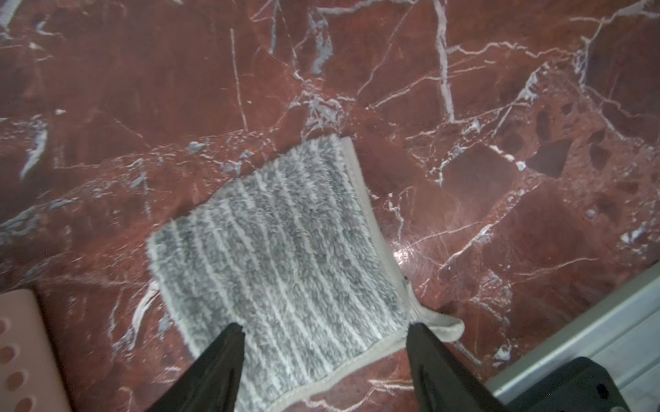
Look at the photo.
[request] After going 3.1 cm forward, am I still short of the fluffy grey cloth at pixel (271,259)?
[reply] yep
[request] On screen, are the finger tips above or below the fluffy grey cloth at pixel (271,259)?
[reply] below
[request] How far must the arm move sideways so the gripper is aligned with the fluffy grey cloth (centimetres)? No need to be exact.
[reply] left: 3
